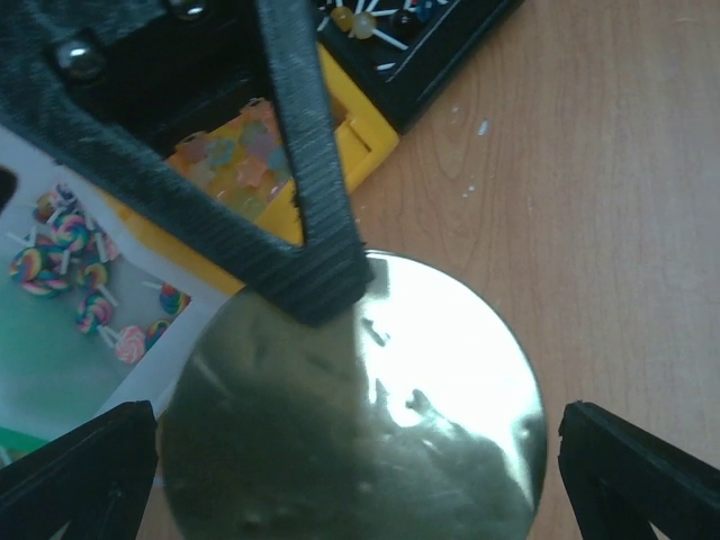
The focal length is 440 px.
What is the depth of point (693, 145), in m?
0.211
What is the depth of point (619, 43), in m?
0.227
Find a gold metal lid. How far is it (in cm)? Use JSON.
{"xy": [388, 422], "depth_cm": 8.8}
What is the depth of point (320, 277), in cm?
8.6
